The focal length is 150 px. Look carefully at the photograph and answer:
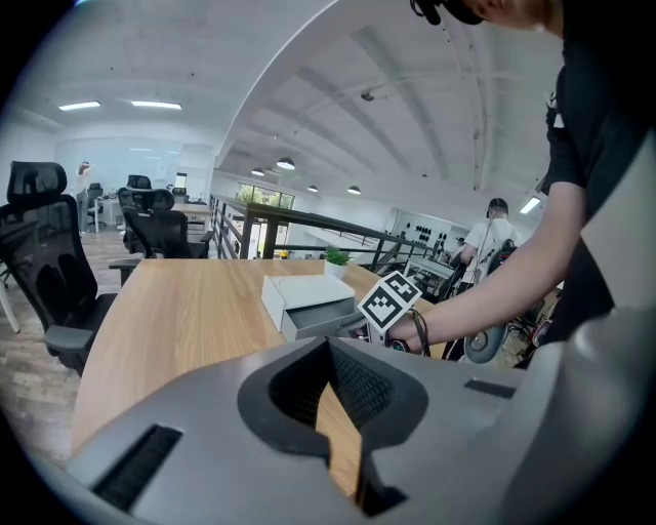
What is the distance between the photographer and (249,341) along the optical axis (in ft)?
0.968

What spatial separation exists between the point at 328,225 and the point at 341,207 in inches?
218.45

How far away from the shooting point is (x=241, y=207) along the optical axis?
0.848m

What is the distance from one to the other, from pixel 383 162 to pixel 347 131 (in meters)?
1.842

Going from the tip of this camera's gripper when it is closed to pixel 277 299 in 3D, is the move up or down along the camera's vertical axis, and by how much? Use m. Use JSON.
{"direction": "down", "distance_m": 0.038}

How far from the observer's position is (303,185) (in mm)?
6397

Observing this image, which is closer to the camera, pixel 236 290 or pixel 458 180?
pixel 236 290

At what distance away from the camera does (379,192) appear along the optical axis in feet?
18.708

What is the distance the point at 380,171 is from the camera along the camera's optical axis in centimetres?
544.4

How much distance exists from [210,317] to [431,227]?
22.293 ft

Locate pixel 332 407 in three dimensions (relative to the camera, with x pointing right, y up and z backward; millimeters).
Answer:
(6, -244, -205)

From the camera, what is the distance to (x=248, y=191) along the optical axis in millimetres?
5527

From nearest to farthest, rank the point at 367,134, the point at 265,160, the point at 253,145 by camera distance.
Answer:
the point at 367,134 < the point at 253,145 < the point at 265,160

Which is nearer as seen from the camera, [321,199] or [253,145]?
[253,145]

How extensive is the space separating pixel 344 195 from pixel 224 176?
16.123 feet

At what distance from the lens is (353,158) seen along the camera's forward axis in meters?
4.812

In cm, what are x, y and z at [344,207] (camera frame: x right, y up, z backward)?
(66.7, 235.2, -627.6)

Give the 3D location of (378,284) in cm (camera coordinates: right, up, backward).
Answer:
(8.1, -3.5, -24.5)

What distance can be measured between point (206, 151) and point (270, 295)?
5.760m

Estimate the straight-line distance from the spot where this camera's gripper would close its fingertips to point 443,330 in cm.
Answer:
21.0

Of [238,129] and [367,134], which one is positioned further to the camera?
[367,134]

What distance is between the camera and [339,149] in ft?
14.565

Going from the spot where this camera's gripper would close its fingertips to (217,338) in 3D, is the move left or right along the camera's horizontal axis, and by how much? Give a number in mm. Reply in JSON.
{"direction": "left", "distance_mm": 247}

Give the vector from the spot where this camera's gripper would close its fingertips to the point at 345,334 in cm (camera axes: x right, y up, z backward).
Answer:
(2.9, -10.4, -21.2)

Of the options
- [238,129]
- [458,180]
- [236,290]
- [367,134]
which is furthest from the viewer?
[458,180]

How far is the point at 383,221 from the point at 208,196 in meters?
6.238

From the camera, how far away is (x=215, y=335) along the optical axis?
27.5 centimetres
